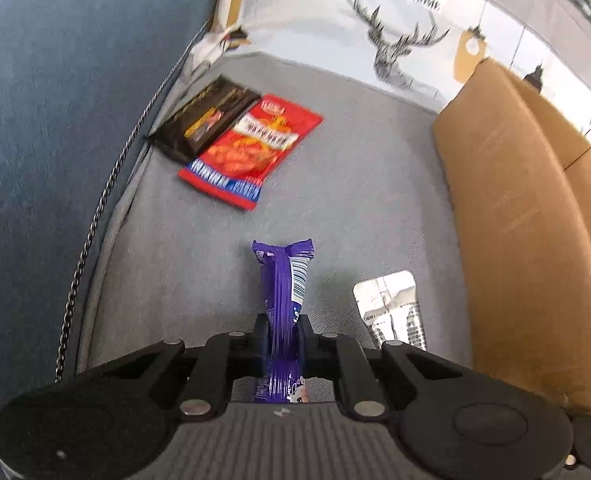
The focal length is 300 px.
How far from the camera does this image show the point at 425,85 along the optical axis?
1.280 ft

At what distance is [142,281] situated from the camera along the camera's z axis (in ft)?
0.554

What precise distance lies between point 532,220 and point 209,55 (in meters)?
0.370

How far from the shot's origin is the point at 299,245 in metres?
0.166

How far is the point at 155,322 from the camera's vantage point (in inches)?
6.31

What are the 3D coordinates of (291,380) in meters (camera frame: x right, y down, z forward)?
(-0.002, 0.065, 0.127)

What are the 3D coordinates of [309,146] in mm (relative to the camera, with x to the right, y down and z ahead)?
(13, -85, 260)

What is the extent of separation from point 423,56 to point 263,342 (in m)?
0.502

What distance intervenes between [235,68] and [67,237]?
26.6 centimetres

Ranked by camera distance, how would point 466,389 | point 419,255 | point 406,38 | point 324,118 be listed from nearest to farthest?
1. point 466,389
2. point 419,255
3. point 324,118
4. point 406,38

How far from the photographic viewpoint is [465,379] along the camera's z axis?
6.6 centimetres

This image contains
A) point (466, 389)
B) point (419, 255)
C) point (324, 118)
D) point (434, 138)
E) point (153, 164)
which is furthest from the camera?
point (434, 138)

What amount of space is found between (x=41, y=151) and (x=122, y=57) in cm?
9.0

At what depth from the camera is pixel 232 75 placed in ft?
0.943

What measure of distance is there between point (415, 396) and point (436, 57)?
524mm

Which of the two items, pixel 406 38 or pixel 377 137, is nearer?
pixel 377 137

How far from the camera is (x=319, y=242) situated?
220 millimetres

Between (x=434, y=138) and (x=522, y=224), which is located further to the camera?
(x=434, y=138)

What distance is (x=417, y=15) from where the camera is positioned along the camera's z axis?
0.350 metres

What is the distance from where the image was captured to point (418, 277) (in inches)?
8.97

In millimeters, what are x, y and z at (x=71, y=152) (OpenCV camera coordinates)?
(-111, -45, 113)

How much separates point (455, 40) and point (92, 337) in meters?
0.617
